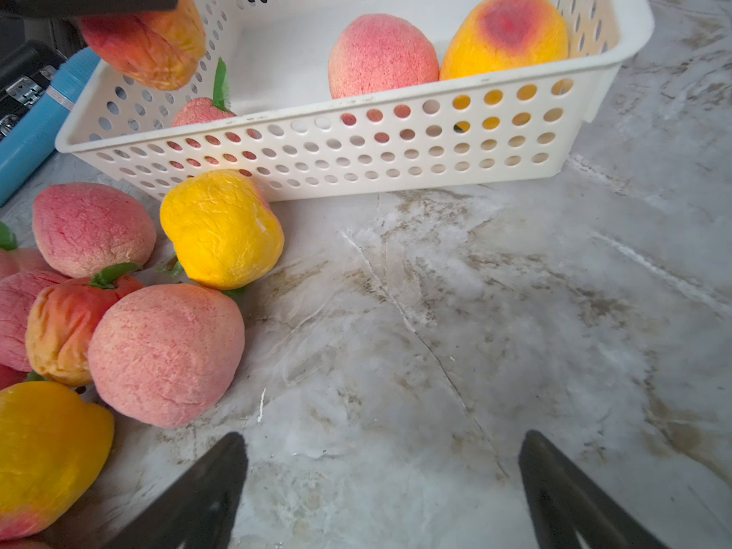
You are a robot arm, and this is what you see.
**On which side of the pink peach located at (x=92, y=223), left or right as the camera sees it, should a brace go so it doesn't tip when the gripper pushes it sideways?**
left

**Suppose the robot wants the pink peach located at (x=92, y=223) to leave its view as fast as possible. Should it rotate the camera right or left?**
right

